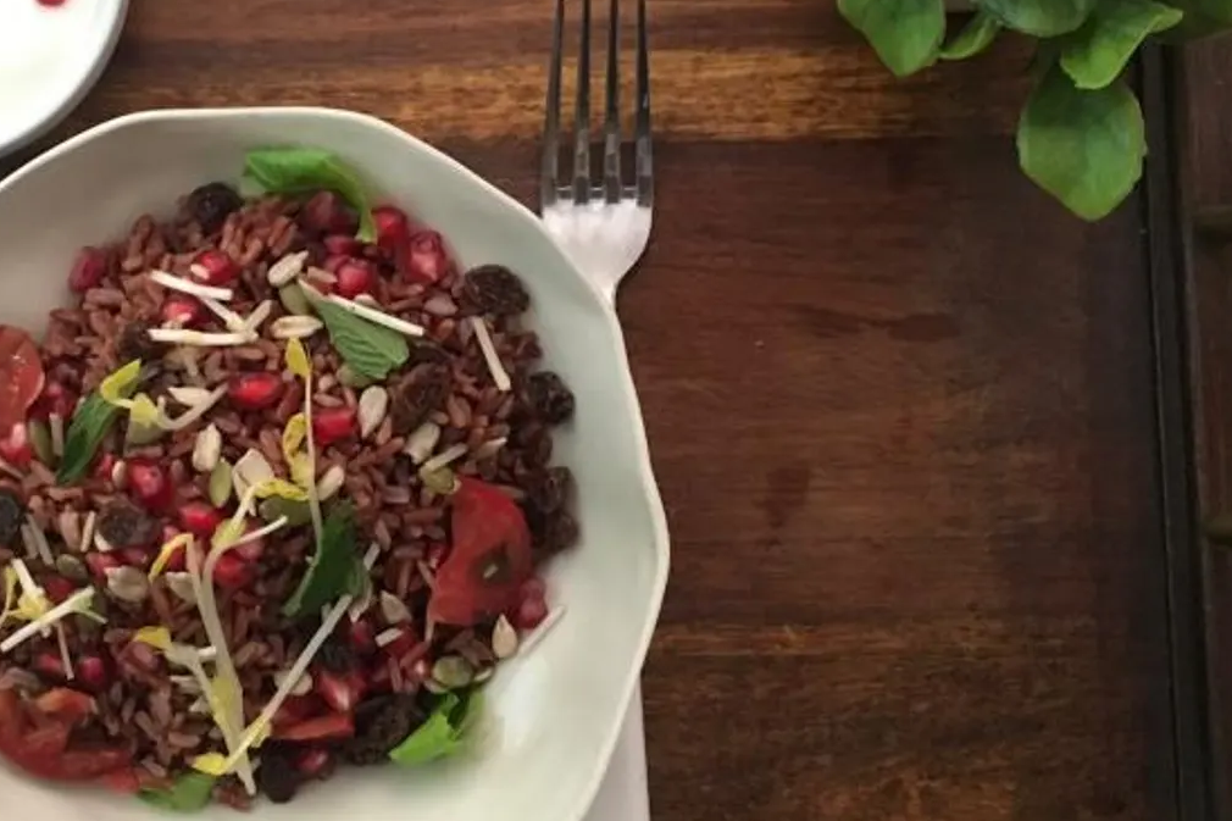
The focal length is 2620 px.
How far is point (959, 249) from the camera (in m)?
0.559
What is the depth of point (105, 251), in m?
0.551
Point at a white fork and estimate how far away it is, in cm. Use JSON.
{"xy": [606, 258], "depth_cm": 55.2}
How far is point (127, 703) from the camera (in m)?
0.538
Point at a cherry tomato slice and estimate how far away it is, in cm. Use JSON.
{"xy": [48, 734], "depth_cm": 53.2}
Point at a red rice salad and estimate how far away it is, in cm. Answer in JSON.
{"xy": [256, 498], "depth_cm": 52.6}
